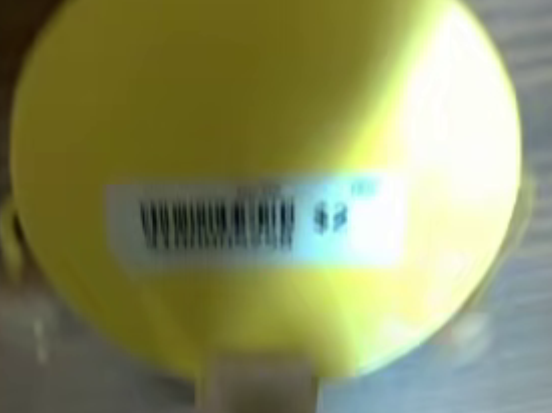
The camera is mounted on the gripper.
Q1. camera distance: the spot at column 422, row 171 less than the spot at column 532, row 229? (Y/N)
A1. Y

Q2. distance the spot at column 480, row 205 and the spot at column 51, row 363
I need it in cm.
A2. approx 7.7 centimetres

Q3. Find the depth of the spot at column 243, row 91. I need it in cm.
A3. It's 6.7 centimetres away.

